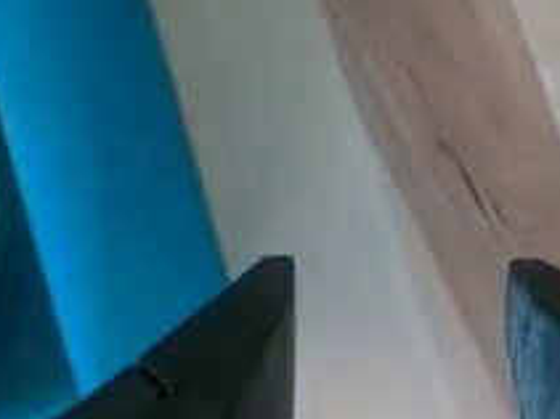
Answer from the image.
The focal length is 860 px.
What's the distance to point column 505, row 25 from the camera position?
7.4 inches
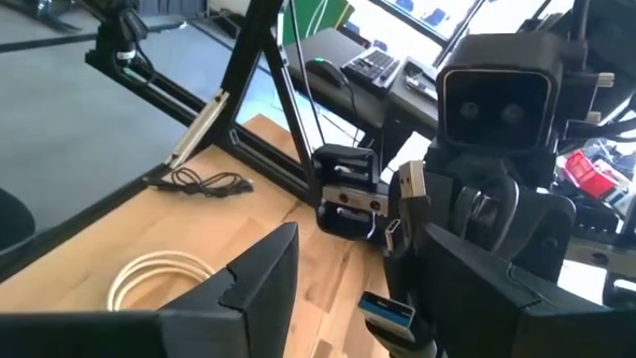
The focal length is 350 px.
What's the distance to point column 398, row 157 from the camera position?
37.8 inches
